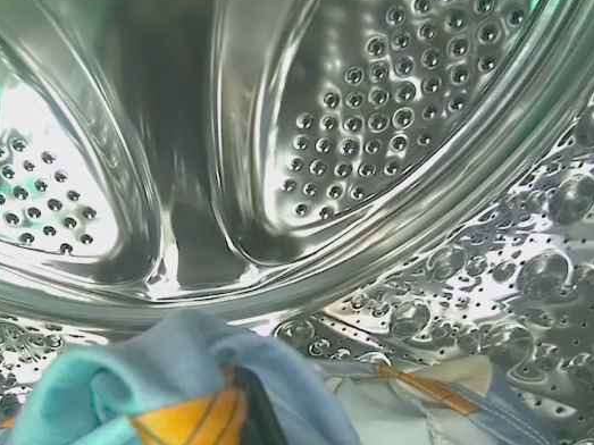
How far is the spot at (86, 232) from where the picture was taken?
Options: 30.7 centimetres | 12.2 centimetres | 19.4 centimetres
30.7 centimetres
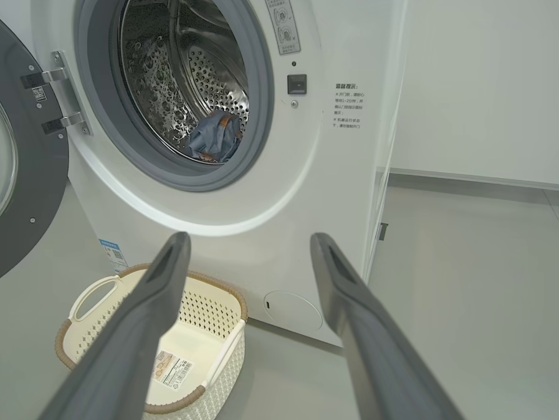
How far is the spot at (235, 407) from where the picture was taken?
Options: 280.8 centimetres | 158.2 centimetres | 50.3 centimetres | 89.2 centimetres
50.3 centimetres
